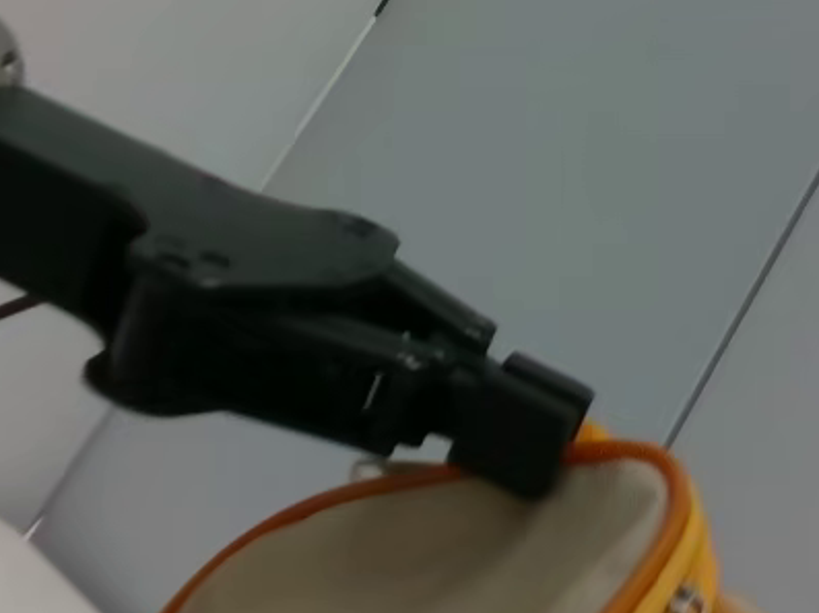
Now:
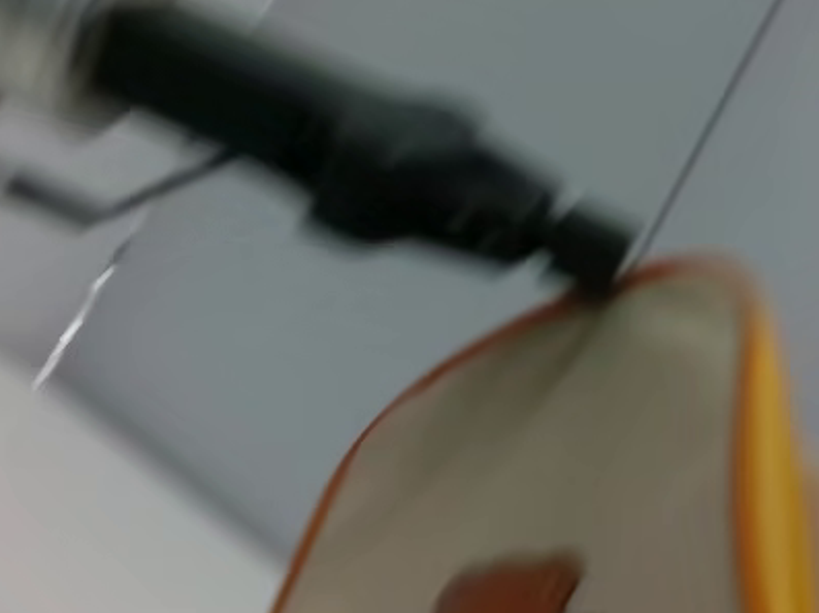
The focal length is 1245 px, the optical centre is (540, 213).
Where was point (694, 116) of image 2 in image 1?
[756, 252]
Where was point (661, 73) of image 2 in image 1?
[720, 202]
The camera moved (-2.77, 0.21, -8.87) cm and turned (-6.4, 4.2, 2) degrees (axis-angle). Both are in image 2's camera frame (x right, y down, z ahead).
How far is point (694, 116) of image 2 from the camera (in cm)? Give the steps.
In image 1: (756, 252)
Lens distortion: small
Corrected for the turn = (756, 252) rotated by (6.4, -4.2, -2) degrees = (662, 107)
Disparity in x = 662 - 694 = -32 px
Pixels from centre = 662 - 540 = 122 px
Depth = (focal length · move right - pixels from centre · move ahead) / disparity = (1245 · (-2.77) - 122 · (-8.87)) / (-32) = (-3448.65 - (-1082.14)) / (-32) = -2366.51 / (-32) = 74.0 cm
